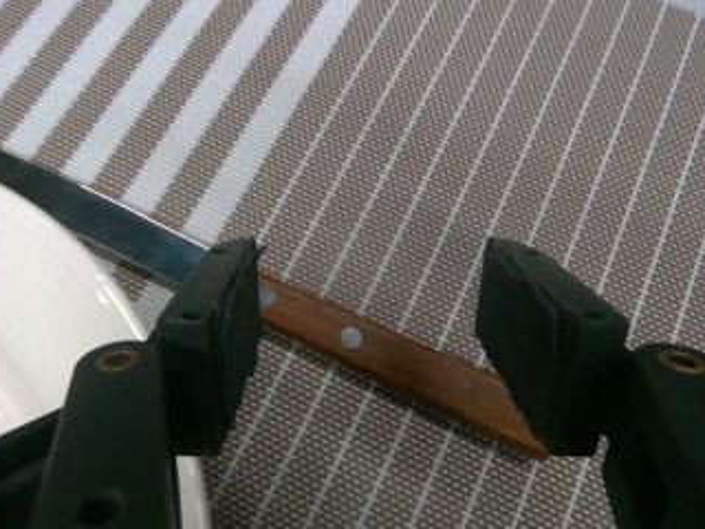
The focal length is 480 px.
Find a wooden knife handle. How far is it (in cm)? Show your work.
Position in the image: (428, 375)
Opposite edges: (393, 387), (415, 342)
Apparent span = sqrt((415 - 393)**2 + (387 - 342)**2) = 50 px
Actual span ~ 1.4 cm
Distance = focal length * actual span / apparent span = 480 * 1.4 / 50 = 13.4 cm
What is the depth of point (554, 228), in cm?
14.9
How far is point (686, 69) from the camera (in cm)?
16.3
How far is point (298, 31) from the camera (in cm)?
16.4
